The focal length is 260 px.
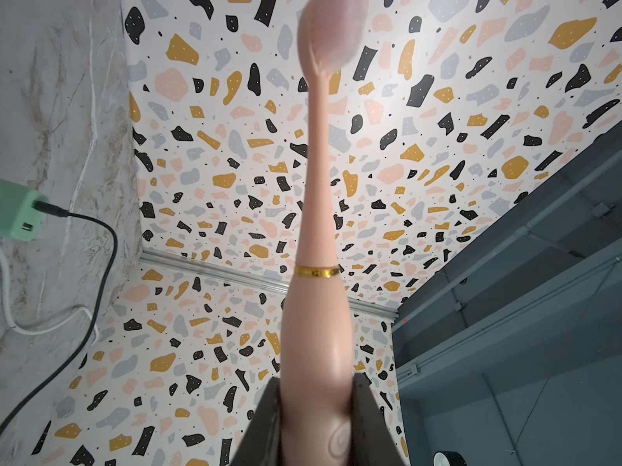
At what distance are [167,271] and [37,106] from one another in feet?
1.947

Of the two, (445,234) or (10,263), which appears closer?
(10,263)

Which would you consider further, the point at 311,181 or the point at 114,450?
the point at 114,450

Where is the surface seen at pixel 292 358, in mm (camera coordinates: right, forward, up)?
(-6, 75, -34)

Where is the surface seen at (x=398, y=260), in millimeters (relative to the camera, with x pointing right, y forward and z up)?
(295, 881, -90)

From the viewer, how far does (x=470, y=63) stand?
48.8 centimetres

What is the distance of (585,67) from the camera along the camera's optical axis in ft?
1.620

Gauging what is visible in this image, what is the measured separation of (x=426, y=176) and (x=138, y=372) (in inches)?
33.19

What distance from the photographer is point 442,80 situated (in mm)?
508

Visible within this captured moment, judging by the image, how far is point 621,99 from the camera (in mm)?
534

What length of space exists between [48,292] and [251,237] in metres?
0.460

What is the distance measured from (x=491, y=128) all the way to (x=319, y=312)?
674 mm

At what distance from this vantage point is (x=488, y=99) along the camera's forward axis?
53.1 centimetres

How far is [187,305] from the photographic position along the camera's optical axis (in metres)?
0.777

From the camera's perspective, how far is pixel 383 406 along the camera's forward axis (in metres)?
0.880

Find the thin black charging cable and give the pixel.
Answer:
(56,210)

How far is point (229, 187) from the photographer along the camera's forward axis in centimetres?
66.4

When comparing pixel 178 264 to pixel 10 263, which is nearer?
pixel 10 263
